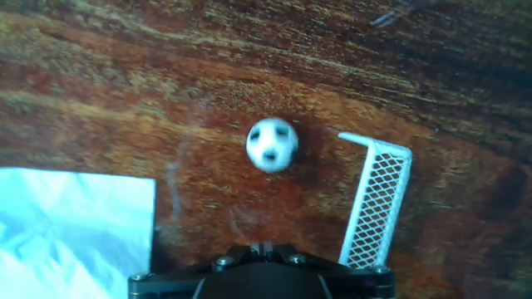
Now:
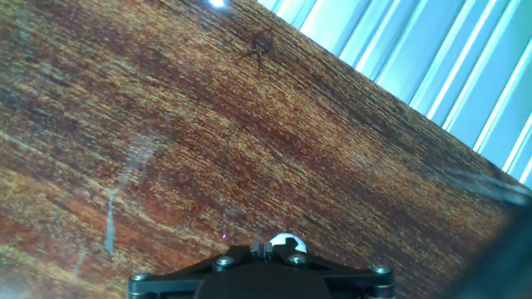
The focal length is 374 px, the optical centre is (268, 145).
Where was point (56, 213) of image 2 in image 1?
[57, 46]
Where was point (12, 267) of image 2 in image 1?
[36, 112]
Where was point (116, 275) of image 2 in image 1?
[141, 97]
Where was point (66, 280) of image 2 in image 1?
[92, 114]
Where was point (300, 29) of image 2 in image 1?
out of view
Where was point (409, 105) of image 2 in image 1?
out of view
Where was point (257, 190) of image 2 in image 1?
out of view
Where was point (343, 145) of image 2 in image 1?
out of view
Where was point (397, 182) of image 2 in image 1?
out of view
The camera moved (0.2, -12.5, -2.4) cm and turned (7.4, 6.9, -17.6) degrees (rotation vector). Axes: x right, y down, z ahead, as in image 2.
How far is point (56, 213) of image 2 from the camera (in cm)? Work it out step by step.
In image 1: (57, 46)
Lens distortion: small
Without the rotation = (57, 46) rotated by (-7.4, -6.9, 17.6) degrees = (38, 23)
Disparity in y = 23 − 213 = -190 px
Pixels from centre = 23 − 145 = -122 px
Depth = (focal length × move down − pixels from centre × move ahead) ÷ disparity = (374 × (-12.5) − (-122) × (-2.4)) ÷ (-190) = (-4675 − 292.8) ÷ (-190) = -4967.8 ÷ (-190) = 26.1 cm
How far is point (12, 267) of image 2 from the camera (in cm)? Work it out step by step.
In image 1: (36, 112)
Lens distortion: small
Without the rotation = (36, 112) rotated by (-7.4, -6.9, 17.6) degrees = (-11, 78)
Disparity in y = 78 − 267 = -189 px
Pixels from centre = 78 − 145 = -67 px
Depth = (focal length × move down − pixels from centre × move ahead) ÷ disparity = (374 × (-12.5) − (-67) × (-2.4)) ÷ (-189) = (-4675 − 160.8) ÷ (-189) = -4835.8 ÷ (-189) = 25.6 cm
